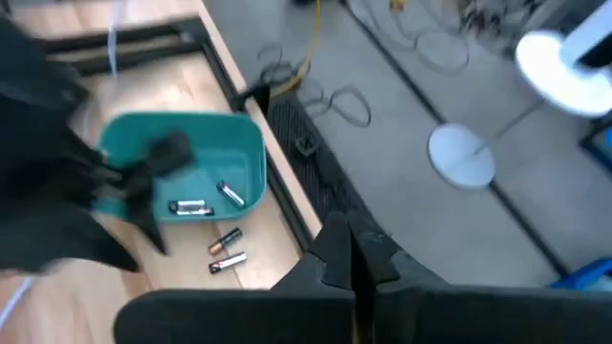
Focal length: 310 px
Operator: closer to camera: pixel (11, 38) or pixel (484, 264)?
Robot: pixel (11, 38)
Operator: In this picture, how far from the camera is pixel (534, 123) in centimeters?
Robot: roughly 202.6 cm
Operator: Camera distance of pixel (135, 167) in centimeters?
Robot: roughly 25.0 cm
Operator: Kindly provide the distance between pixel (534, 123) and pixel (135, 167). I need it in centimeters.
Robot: roughly 242.6 cm
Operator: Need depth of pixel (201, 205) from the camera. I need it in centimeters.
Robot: roughly 43.8 cm
